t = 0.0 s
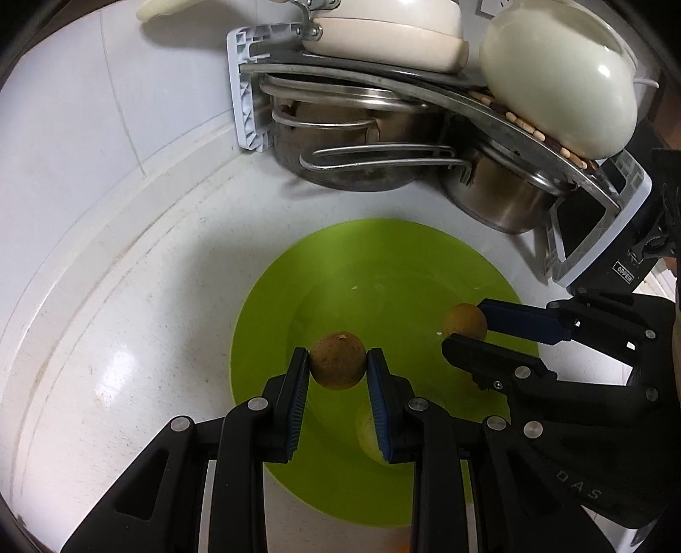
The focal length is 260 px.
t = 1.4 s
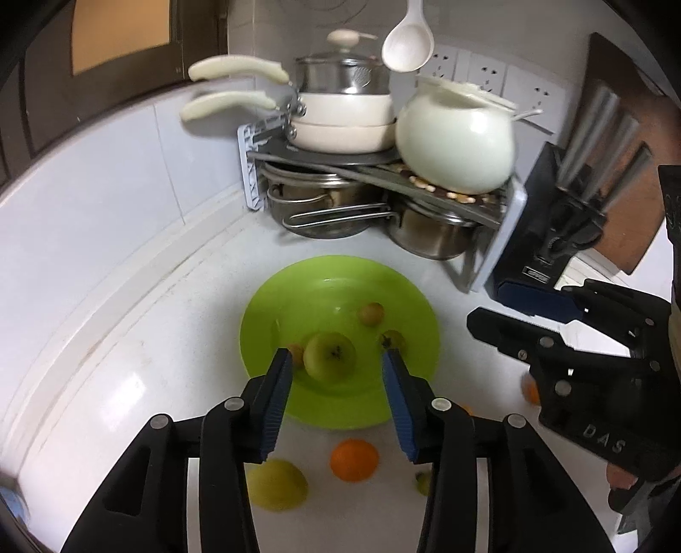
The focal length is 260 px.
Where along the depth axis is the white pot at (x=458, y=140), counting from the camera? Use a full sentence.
From the lens, the white pot at (x=458, y=140) is about 216 mm away.
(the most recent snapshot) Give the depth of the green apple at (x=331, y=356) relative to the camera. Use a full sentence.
The camera is separated from the green apple at (x=331, y=356) by 225 mm.
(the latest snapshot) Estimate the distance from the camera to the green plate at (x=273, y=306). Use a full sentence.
The green plate at (x=273, y=306) sits 301 mm from the camera.
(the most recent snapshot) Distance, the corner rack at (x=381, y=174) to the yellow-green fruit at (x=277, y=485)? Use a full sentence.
The yellow-green fruit at (x=277, y=485) lies at a distance from the corner rack at (x=381, y=174) of about 340 mm.
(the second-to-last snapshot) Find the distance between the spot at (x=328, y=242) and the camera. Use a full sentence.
Along the camera's viewing axis, the spot at (x=328, y=242) is 198 mm out.
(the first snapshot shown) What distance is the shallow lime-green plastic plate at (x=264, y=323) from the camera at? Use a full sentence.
The depth at the shallow lime-green plastic plate at (x=264, y=323) is 162 mm.
